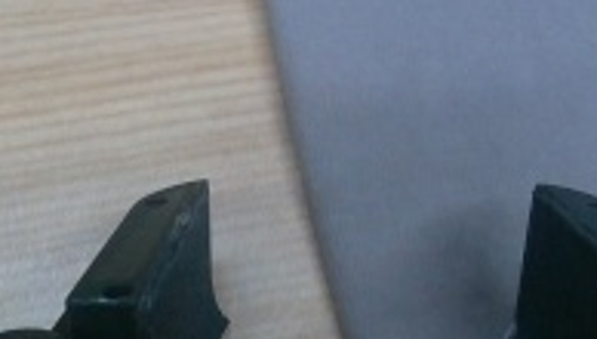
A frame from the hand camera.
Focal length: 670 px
Could you tell me how far apart the spot at (278, 195) and the spot at (146, 29) really are?
A) 10.0 cm
B) 4.6 cm
B
Given the spot at (540, 266) and the spot at (278, 195), return the one closer to the camera.
A) the spot at (278, 195)
B) the spot at (540, 266)
B
Distance, the spot at (336, 306) to the spot at (540, 266)?
A) 2.2 cm
B) 3.4 cm
C) 1.4 cm
D) 0.9 cm
B
What distance separates the spot at (16, 226) from the camera?
A) 6.6 cm
B) 11.4 cm
B
I want to know how far the spot at (133, 53) is from the camera.
A) 13.3 cm
B) 8.3 cm
C) 21.2 cm
A
